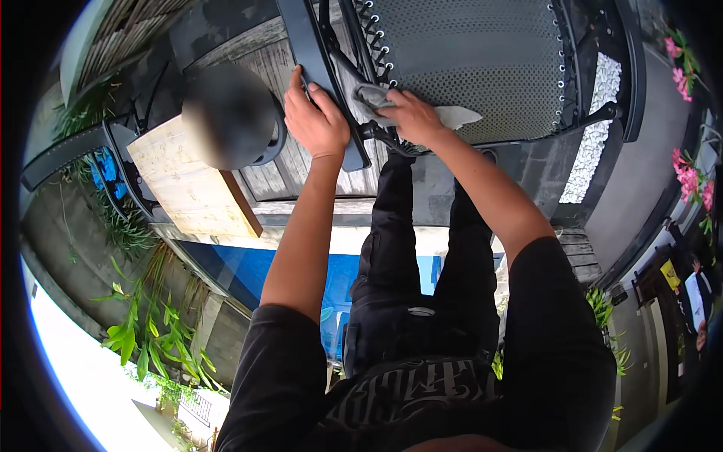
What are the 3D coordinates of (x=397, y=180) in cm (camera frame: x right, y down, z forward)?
(7.3, -12.1, 78.0)

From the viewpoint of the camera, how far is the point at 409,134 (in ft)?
1.38

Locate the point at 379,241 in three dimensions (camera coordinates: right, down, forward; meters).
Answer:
(0.010, 0.070, 0.655)

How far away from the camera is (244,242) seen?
5.786 feet

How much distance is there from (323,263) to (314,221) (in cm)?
5.8

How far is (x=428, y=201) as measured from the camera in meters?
1.18

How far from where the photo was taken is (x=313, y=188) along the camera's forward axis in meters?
0.31

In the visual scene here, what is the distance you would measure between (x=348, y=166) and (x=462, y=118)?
29.5 centimetres

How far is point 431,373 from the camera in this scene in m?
0.21

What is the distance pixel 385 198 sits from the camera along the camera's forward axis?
742mm

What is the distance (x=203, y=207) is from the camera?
2.202ft

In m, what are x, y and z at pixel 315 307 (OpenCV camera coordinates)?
(-0.079, 0.120, 0.279)

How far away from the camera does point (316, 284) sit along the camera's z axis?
284 mm

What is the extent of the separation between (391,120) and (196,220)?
85.3 centimetres

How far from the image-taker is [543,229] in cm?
23.8
